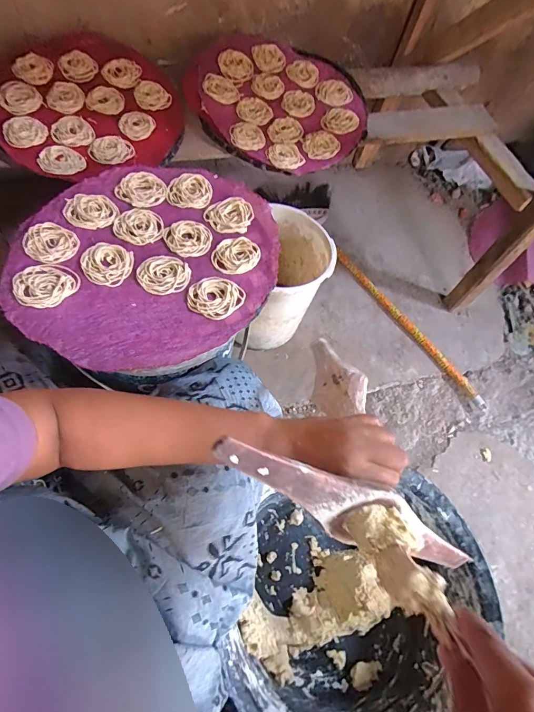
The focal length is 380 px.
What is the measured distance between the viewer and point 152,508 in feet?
1.41

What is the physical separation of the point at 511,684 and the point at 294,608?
537mm

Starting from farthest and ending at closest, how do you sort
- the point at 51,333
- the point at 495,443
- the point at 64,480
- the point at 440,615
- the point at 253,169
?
the point at 253,169
the point at 495,443
the point at 64,480
the point at 51,333
the point at 440,615

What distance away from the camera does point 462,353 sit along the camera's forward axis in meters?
1.03

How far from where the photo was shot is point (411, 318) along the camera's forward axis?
105.4 centimetres

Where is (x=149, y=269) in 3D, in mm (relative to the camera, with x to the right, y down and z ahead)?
(-164, -119, 514)

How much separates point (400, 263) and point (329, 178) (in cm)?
41.7

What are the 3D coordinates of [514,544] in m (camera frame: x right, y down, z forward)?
(0.496, 0.381, 0.799)

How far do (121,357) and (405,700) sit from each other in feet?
2.15

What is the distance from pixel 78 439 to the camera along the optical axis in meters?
0.33

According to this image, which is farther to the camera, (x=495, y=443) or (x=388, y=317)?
(x=388, y=317)

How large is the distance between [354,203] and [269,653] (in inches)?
49.30

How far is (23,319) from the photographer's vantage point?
0.42 metres

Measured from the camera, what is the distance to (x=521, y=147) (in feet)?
5.12

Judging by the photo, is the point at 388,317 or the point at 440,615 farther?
the point at 388,317

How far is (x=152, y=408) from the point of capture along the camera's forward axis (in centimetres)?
35.2

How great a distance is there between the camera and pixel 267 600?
659 millimetres

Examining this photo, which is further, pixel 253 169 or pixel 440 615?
pixel 253 169

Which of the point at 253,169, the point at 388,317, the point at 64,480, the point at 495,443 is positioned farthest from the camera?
the point at 253,169

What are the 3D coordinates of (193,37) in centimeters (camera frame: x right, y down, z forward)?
(-19.4, -82.4, 98.4)

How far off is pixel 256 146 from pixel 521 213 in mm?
568

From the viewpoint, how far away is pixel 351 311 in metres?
1.03

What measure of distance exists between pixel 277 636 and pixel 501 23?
1.25 meters
